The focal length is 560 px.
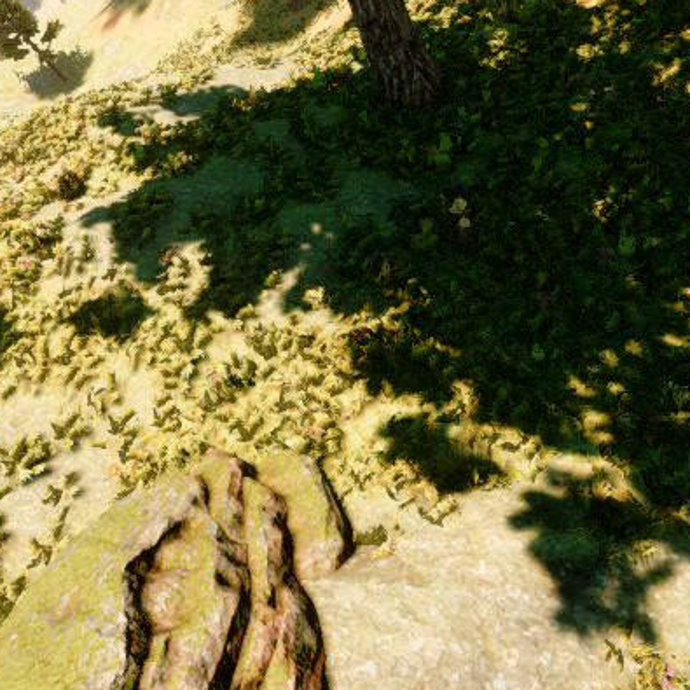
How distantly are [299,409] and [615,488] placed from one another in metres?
3.57

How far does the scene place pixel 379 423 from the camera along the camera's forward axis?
7059mm

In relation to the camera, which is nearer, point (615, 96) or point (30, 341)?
point (30, 341)

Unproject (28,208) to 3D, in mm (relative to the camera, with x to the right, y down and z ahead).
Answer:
(-6363, -2737, 10447)

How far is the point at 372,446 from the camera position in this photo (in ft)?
22.8

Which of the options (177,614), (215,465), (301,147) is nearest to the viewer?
(177,614)

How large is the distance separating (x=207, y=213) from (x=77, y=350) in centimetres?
327

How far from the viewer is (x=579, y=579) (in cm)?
561

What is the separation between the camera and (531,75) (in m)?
10.8

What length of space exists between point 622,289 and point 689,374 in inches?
60.1

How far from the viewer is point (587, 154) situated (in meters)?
9.50

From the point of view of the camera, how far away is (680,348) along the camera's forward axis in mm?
6856

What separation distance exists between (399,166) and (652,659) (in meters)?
7.77

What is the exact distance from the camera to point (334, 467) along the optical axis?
22.3ft

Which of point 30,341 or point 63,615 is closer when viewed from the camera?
point 63,615

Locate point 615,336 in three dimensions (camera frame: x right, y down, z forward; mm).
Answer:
(3218, -127, 7183)

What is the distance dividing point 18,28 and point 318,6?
22561mm

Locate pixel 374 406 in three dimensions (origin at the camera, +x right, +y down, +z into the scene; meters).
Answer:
(0.33, 0.76, 7.21)

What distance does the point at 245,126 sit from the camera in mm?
11305

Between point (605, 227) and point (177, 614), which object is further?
point (605, 227)

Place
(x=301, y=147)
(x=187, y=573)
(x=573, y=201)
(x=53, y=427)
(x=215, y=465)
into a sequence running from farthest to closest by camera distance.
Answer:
(x=301, y=147) > (x=573, y=201) > (x=53, y=427) > (x=215, y=465) > (x=187, y=573)

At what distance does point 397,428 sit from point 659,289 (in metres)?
3.70

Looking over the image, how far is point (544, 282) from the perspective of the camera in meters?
7.62
